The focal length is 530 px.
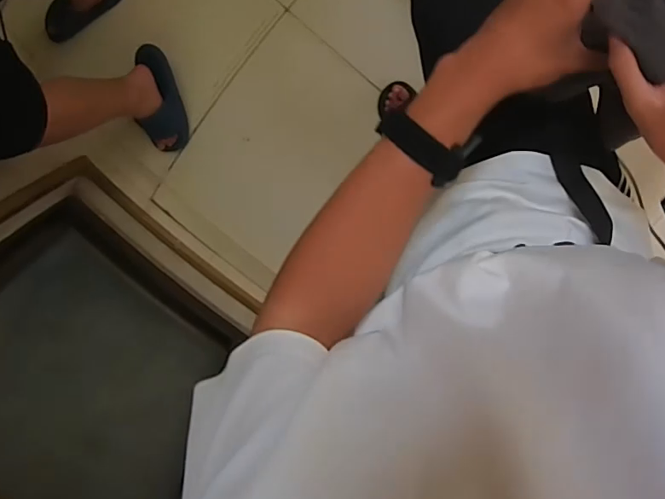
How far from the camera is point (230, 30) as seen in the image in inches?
48.44

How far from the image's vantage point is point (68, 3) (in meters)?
1.168

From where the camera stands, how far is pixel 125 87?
115.6cm

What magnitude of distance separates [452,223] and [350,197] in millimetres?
129

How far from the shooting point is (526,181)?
1.512ft

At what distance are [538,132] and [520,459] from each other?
333mm

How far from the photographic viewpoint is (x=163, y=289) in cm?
136.4

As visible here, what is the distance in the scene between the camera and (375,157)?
37.2 cm

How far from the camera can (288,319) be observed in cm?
37.0

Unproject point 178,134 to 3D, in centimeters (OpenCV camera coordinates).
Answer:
(-42.8, -29.3, 135.8)

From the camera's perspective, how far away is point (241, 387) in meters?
0.329

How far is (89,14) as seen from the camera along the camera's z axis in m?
1.218

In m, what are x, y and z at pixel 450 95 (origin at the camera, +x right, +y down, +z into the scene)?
(0.082, -0.109, 0.353)

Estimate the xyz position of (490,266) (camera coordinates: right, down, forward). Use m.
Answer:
(0.116, 0.014, 0.375)
